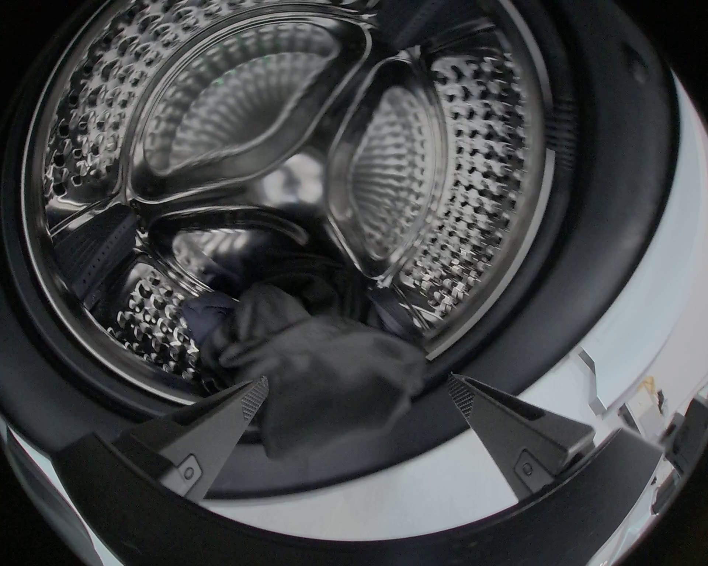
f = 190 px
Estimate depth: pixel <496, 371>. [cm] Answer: 12.2
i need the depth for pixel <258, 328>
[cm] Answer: 14.5
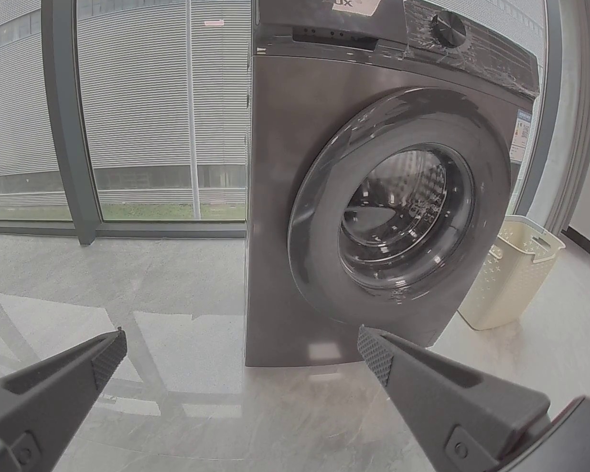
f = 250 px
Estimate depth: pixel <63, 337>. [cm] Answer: 54.6
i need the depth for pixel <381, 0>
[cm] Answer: 25.3
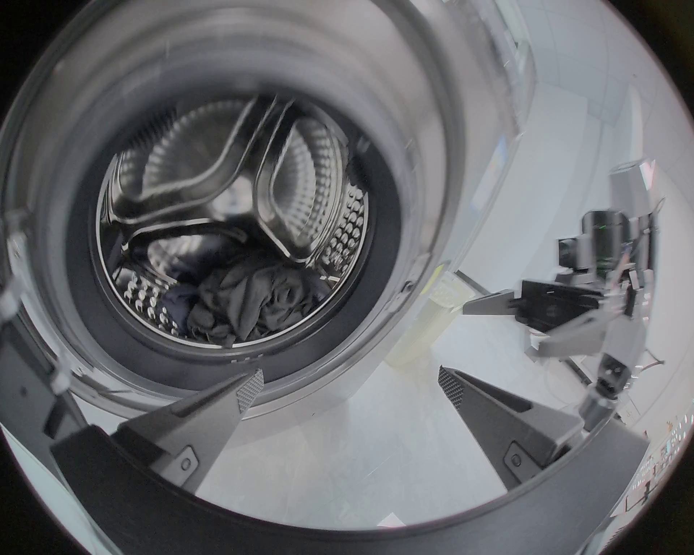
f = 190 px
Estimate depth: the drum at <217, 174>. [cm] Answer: 25.8
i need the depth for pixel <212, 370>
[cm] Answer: 19.2
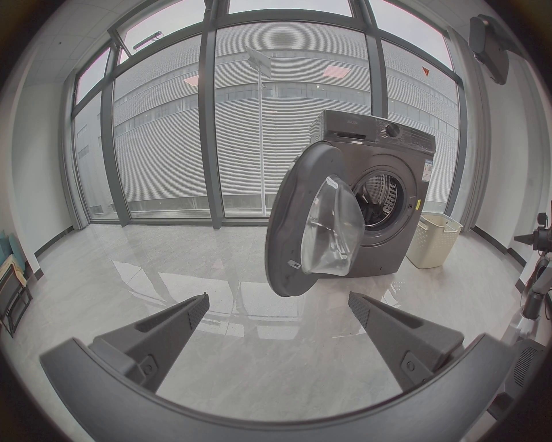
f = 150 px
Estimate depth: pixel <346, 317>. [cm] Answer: 58.3
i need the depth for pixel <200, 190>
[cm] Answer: 138.3
